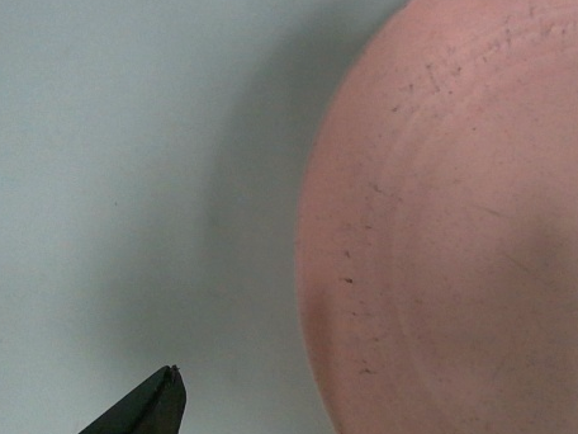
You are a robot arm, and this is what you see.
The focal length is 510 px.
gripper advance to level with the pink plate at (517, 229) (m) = 0.071
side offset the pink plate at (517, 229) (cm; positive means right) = 5.2
